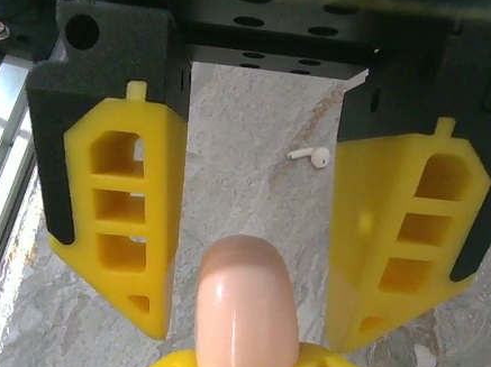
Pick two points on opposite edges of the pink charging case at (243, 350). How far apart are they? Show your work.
Physical span ≈ 1.9 cm
Opposite edges: (196, 350), (298, 350)
Span in pixels = 298 − 196 = 102 px
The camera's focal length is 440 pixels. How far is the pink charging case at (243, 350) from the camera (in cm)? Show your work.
Distance = focal length × physical span ÷ span in pixels = 440 × 1.9 ÷ 102 = 8.2 cm
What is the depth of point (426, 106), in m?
0.081
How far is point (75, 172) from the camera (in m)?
0.085
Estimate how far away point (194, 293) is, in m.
0.292
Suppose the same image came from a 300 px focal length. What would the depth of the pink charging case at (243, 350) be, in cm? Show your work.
Distance = focal length × physical span ÷ span in pixels = 300 × 1.9 ÷ 102 = 5.6 cm
